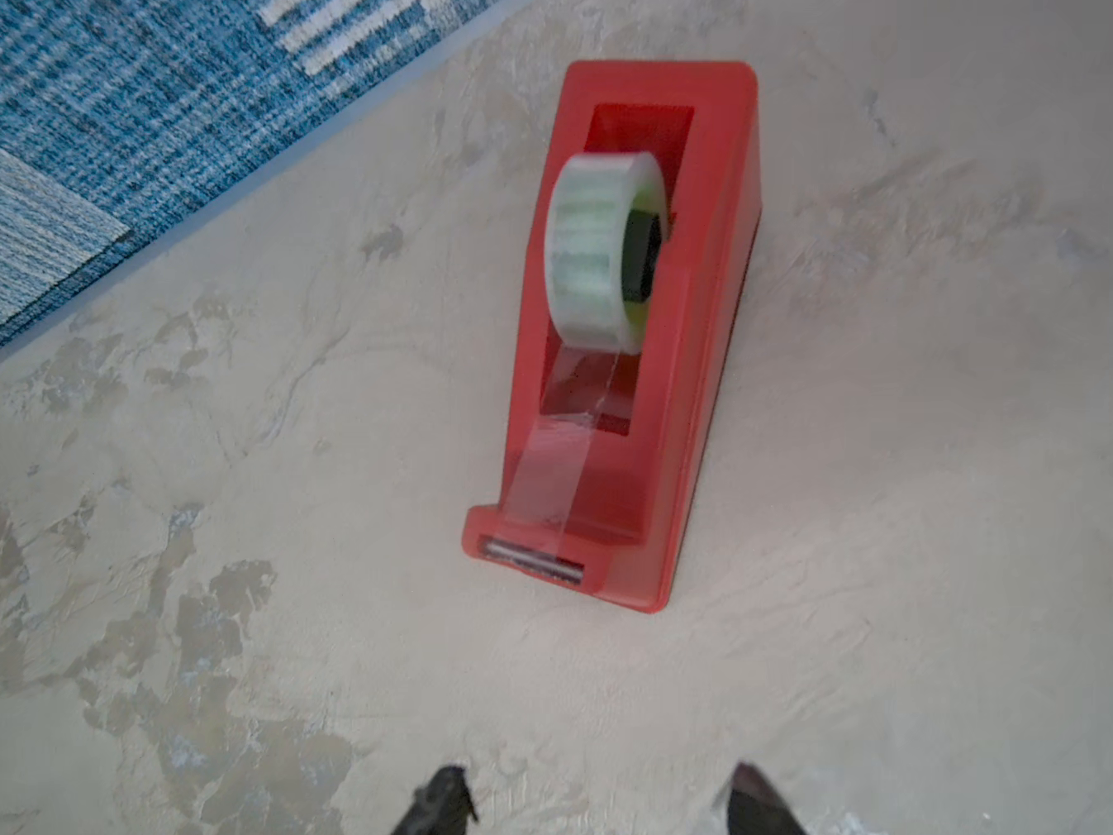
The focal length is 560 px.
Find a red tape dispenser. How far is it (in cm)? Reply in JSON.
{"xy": [647, 207], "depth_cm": 15.6}
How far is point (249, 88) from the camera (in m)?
0.29
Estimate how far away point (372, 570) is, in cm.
24.3
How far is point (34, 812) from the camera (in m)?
0.28
